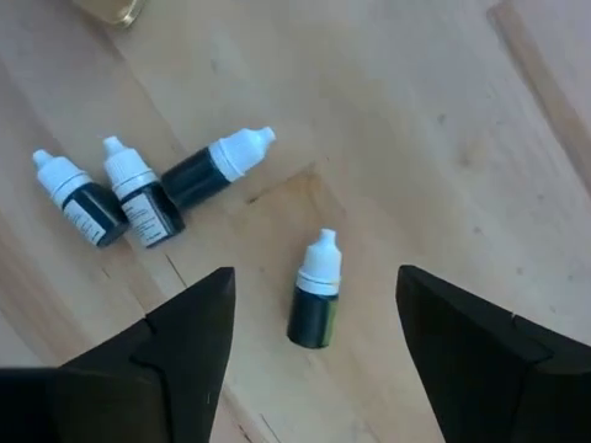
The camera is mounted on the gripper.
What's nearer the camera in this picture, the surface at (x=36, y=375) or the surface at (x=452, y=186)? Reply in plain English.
Closer: the surface at (x=36, y=375)
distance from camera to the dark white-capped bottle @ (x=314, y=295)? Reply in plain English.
162 mm or so.
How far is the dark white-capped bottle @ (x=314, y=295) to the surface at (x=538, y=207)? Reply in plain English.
approx 100 mm
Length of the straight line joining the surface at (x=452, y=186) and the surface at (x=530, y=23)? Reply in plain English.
My estimate is 69 mm.
